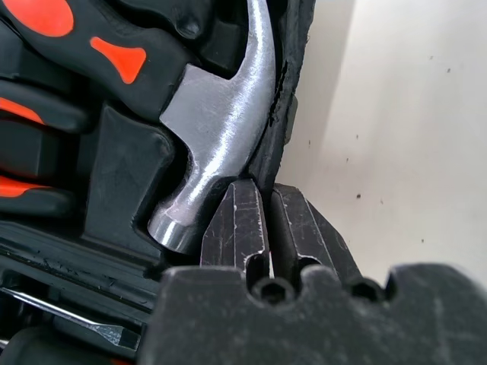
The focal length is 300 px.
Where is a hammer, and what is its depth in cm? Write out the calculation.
Location: (217, 137)
Opposite edges: (152, 236), (269, 17)
Span in the image = √((269 - 152)² + (236 - 17)²) = 248 px
Actual span ≈ 8.4 cm
Distance = focal length · actual span / span in the image = 300 · 8.4 / 248 = 10.2 cm
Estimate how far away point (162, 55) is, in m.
0.102
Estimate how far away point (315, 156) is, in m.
0.151
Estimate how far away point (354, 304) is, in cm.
4.7
